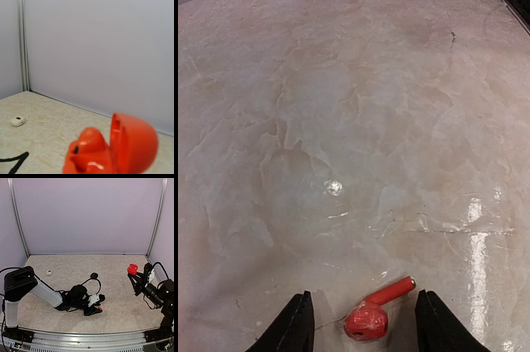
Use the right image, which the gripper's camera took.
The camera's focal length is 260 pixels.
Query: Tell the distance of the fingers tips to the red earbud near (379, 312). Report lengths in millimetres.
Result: 7 millimetres
